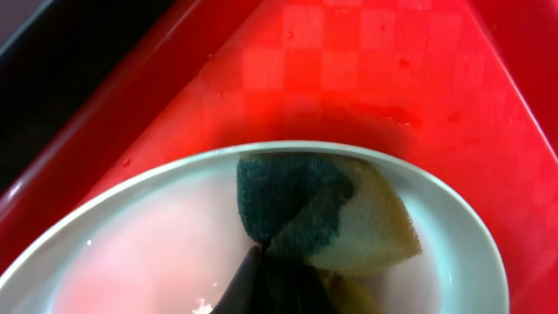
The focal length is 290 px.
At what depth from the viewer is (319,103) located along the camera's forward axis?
97 mm

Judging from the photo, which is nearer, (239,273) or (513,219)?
(239,273)

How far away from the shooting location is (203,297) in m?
0.104

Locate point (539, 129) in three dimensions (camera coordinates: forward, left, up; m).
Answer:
(0.118, -0.106, 0.011)

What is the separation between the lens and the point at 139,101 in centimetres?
8.2

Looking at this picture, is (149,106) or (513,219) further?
(513,219)

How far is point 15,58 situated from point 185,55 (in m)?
0.042

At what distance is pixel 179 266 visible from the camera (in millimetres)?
100

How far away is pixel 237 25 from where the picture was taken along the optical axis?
0.281ft

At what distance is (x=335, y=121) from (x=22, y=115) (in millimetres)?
91

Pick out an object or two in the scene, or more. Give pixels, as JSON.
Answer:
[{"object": "sponge", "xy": [351, 220]}]

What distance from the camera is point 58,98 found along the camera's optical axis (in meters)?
0.078

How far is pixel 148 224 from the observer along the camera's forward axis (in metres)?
0.095

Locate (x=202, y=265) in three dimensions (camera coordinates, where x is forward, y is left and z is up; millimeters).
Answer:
(101, 27, -38)

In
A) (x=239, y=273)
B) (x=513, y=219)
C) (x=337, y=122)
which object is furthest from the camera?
(x=513, y=219)

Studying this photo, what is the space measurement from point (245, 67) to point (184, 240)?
0.198 feet

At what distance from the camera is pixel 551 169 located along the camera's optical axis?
0.126 meters
